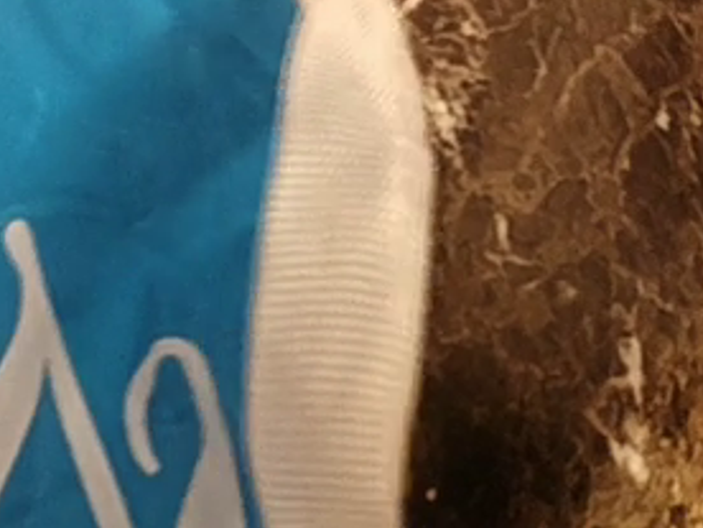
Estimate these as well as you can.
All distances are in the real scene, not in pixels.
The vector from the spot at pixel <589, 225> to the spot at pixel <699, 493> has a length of 9cm.
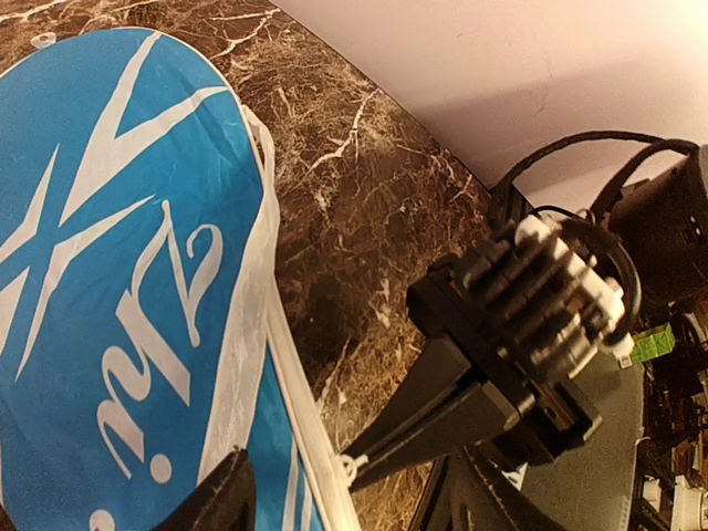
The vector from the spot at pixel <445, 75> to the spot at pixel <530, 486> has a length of 52cm.
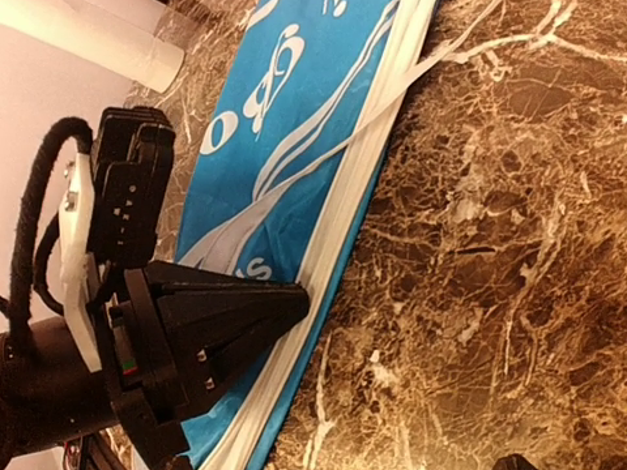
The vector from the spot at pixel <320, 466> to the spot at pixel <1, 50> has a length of 81cm.
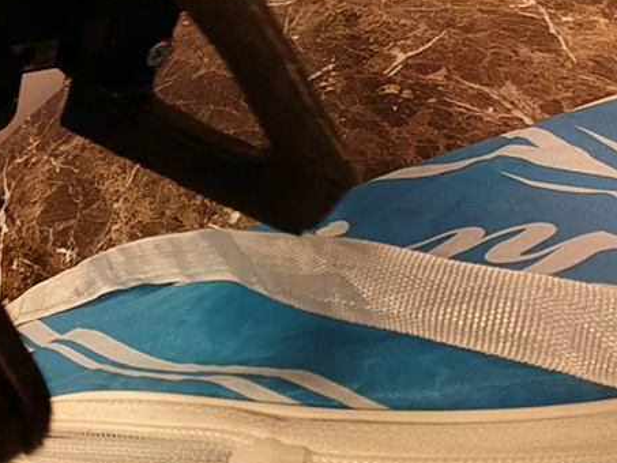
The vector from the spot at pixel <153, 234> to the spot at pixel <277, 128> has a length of 25cm.
